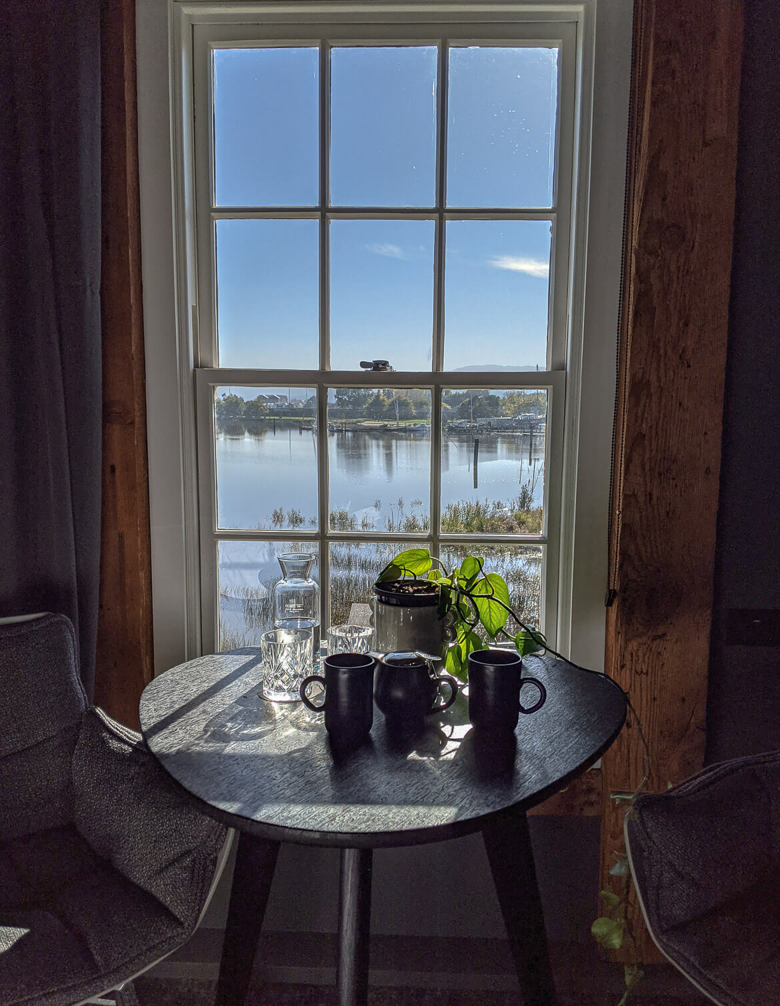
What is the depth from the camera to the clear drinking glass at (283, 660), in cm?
127.3
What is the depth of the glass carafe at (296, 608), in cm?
153.5
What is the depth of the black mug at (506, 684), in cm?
107.4
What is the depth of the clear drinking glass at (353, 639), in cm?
135.1
